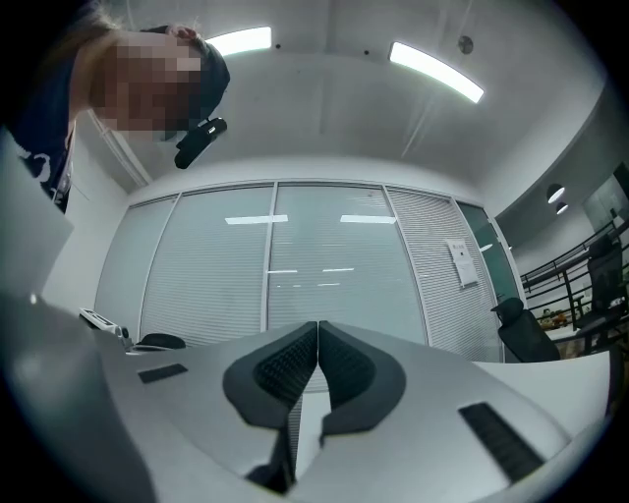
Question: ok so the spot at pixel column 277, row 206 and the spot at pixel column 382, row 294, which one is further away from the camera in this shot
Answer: the spot at pixel column 277, row 206

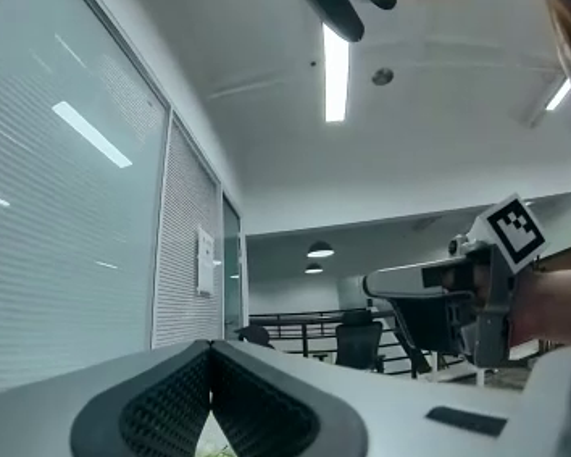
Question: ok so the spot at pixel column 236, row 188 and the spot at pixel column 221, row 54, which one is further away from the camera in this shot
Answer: the spot at pixel column 236, row 188

